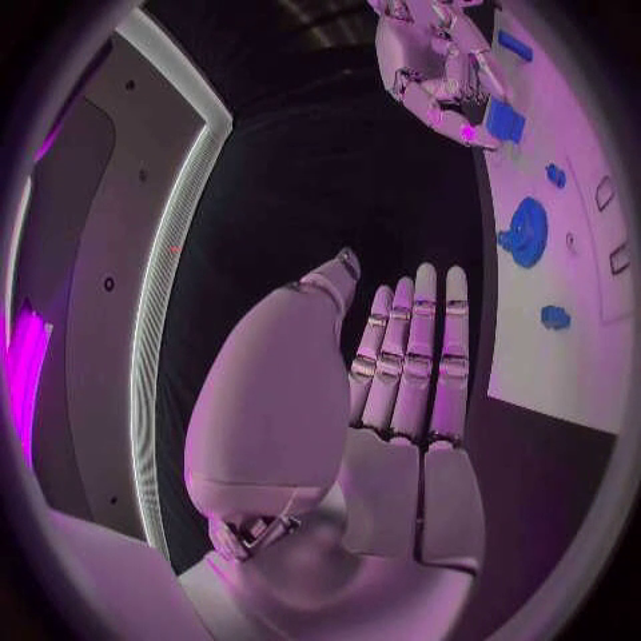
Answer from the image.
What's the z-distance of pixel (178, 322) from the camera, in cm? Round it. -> It's roughly 88cm from the lens.
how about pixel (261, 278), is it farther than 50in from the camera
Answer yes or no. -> No
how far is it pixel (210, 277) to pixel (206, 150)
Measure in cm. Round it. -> About 122cm.
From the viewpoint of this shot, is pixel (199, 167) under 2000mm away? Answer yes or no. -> Yes
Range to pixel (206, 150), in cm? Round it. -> Estimated at 115cm.
